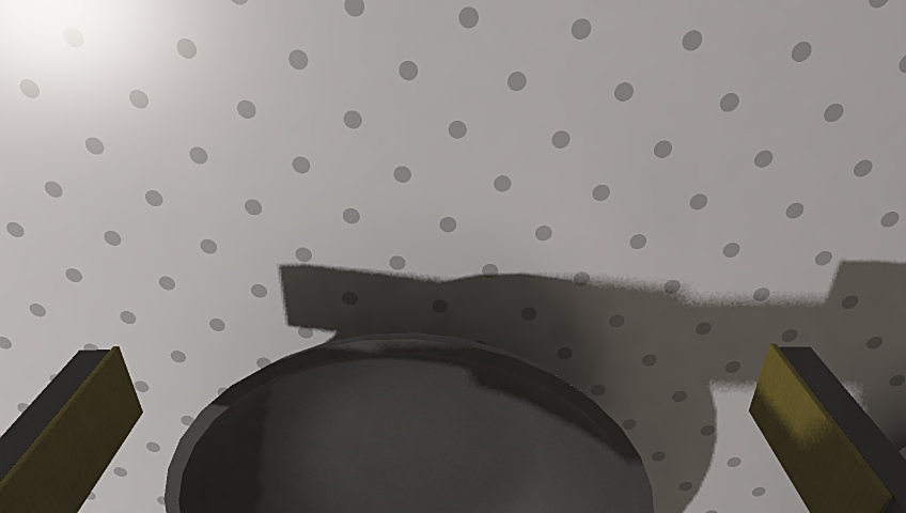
For pointing straight at the bowl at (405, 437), is the needed shift up or down in the camera frame? -> down
Tell me how far the end effector's fingertips are from the spot at (833, 327). Use centimeters. -> 9.5
how much to move the arm left or right and up or down so it lines up with the spot at (434, 84)
Use centimeters. -> 0.2 left, then 4.2 up
pointing line of jaws within 5 cm of the spot at (894, 344)
Answer yes or no. -> no
If we only count the gripper's forward direction, how far is the bowl from the fingertips, in centimeters? -> 2.7
Does aligning the hand with the bowl involve moving right? Answer yes or no. -> no
How far forward of the tool tip is the spot at (894, 344), along the tool axis, in centimeters? -> 3.2
